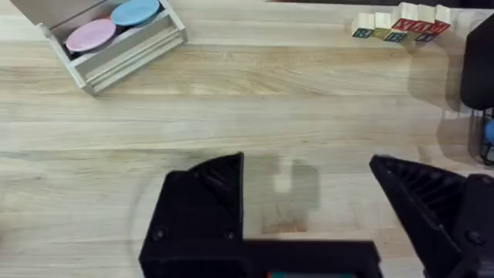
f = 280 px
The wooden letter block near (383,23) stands 33 mm high.
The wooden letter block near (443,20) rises 61 mm from the work surface.
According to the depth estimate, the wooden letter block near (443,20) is 473 mm from the camera.
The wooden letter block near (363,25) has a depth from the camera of 493 mm.
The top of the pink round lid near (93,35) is 48 mm above the work surface.
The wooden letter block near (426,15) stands 61 mm high.
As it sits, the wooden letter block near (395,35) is 29 mm tall.
